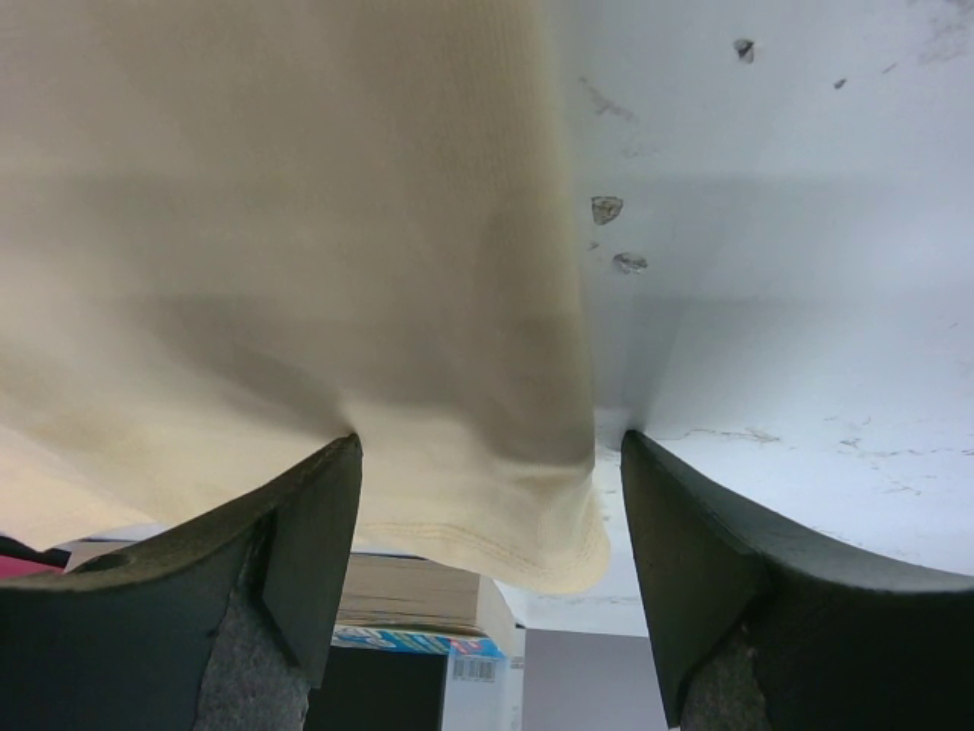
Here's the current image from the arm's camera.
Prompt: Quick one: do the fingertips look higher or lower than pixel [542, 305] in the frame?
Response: In the frame, the fingertips appear lower than pixel [542, 305].

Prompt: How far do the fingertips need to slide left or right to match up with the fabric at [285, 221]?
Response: Looks like 0.032 metres to the left.

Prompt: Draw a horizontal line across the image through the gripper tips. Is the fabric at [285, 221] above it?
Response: Yes.

